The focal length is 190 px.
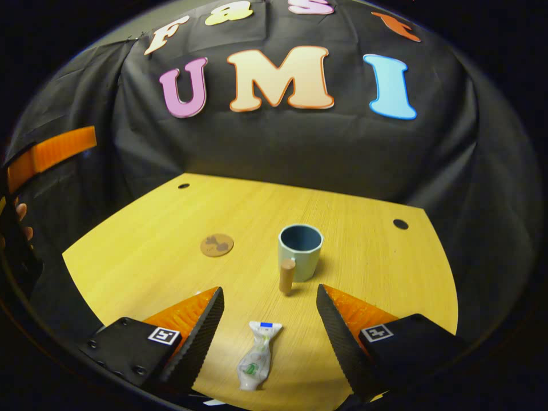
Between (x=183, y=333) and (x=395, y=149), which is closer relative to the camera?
(x=183, y=333)

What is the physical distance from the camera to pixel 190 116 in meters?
0.57

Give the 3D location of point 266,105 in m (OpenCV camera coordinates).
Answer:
(-0.025, -0.389, 0.543)

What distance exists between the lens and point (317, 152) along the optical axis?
592 millimetres

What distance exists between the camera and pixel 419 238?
15.63 inches

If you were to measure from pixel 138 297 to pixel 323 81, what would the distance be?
32.35 inches

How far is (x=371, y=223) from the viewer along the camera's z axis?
1.576 feet

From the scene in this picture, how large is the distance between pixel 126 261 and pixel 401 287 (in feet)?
2.10

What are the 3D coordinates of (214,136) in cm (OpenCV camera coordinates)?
(-23.2, -31.0, 64.4)

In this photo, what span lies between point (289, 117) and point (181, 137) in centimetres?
42.3

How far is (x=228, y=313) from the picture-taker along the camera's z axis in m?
0.26

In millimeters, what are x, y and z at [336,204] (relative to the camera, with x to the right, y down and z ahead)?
(208, -4, 584)

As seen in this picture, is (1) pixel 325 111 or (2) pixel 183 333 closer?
(2) pixel 183 333

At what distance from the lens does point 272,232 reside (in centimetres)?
46.8

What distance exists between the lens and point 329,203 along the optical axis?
59.4cm

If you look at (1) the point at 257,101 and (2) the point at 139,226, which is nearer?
(2) the point at 139,226

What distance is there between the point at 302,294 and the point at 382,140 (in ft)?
1.83

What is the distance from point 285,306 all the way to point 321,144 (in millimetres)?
544

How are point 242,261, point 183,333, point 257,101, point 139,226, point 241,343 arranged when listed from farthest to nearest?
point 257,101 > point 139,226 > point 242,261 > point 241,343 > point 183,333

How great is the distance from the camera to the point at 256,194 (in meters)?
0.67

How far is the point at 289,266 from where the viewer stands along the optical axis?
0.815 ft

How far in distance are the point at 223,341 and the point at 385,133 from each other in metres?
0.73

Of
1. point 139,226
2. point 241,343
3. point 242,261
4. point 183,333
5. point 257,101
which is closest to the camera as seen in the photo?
point 183,333
